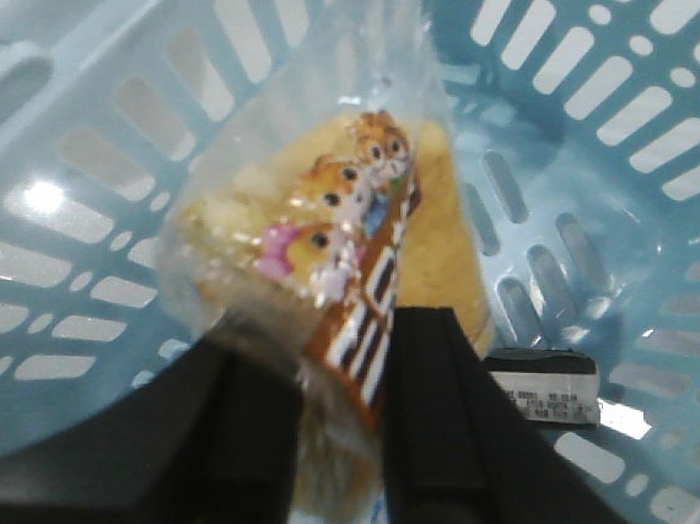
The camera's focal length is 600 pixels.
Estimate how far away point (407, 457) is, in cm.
7.5
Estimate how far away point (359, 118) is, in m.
0.111
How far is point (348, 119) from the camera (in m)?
0.111
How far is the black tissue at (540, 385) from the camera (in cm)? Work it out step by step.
Physical size: about 3.1 cm
Opposite edges: (539, 422), (543, 349)
Size in pixels = sqrt((543 - 539)^2 + (422 - 349)^2) = 73 px
Distance = focal length * physical size / size in pixels = 600 * 3.1 / 73 = 25.5 cm
